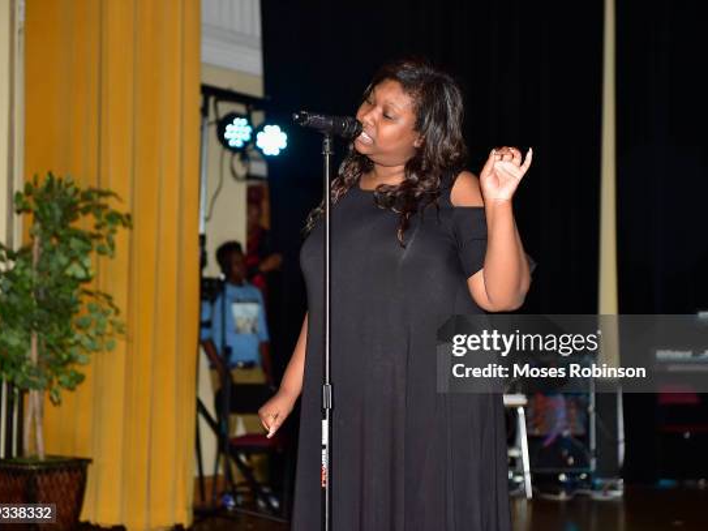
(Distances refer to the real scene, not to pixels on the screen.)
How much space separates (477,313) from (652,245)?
18.7 feet

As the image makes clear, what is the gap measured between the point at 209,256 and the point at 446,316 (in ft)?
17.6

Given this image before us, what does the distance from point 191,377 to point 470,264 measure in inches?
130

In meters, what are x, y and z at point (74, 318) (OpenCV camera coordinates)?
(-1.25, 0.24, 5.03)

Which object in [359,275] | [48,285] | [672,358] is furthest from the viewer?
[672,358]

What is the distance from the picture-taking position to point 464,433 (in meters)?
2.15

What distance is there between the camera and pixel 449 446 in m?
2.15

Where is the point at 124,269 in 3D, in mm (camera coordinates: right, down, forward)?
(-1053, 18, 5163)

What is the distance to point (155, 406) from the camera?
17.0 ft

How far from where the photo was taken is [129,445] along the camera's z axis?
5167mm

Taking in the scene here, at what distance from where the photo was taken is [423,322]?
2169 millimetres

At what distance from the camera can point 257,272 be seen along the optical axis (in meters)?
7.17

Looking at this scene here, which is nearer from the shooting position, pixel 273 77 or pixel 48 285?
pixel 48 285

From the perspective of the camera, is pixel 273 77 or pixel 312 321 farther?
pixel 273 77

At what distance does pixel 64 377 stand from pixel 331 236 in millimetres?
2708

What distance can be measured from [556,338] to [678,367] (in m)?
0.84

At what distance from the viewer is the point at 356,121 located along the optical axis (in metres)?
2.22

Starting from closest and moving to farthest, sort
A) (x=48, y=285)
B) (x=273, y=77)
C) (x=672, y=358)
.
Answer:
(x=48, y=285)
(x=273, y=77)
(x=672, y=358)

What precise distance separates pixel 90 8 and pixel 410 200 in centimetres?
346

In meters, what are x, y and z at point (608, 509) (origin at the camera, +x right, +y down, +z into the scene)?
(1.43, 1.37, 6.28)

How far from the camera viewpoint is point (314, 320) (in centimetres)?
228

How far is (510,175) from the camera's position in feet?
6.68

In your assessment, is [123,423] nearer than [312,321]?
No
